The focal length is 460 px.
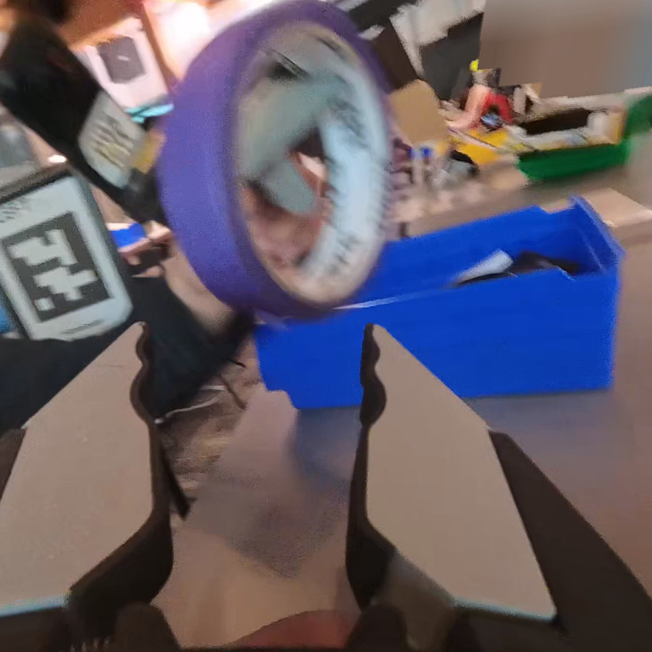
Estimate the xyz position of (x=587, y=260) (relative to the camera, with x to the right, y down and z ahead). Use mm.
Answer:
(220, -52, 451)

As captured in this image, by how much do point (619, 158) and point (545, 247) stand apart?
2.232ft

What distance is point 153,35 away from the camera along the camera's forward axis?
488.6 centimetres

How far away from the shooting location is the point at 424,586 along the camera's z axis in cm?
6.4

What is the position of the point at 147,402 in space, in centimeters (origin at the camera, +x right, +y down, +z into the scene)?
(-4.3, 1.9, 10.2)

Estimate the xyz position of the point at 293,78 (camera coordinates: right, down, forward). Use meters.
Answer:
(-0.015, -0.088, 0.177)

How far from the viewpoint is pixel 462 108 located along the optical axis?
5190 millimetres

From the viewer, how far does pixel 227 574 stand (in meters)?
0.286

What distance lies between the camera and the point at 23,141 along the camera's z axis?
177.17 inches

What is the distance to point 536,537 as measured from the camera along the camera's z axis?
73mm

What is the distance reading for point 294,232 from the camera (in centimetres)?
22.2

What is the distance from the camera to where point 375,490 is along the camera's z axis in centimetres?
7.7

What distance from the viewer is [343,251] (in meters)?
0.188
